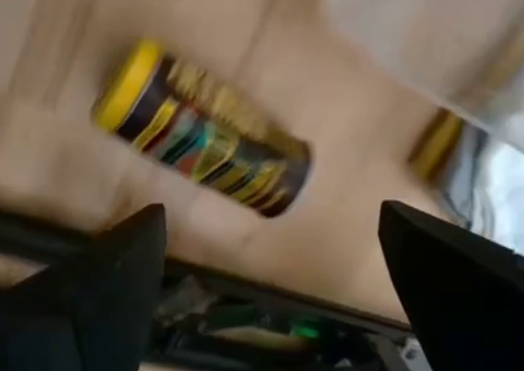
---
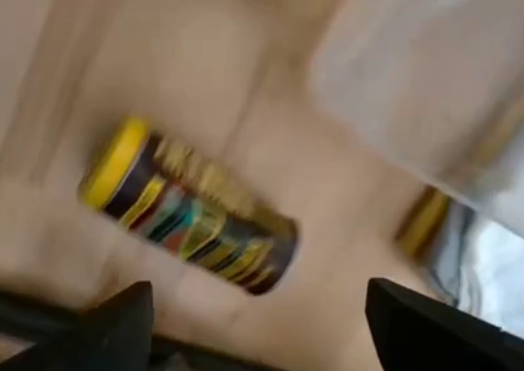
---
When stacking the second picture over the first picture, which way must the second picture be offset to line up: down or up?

up

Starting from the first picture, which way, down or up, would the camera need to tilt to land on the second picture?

up

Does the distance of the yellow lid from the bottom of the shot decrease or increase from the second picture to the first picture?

increase

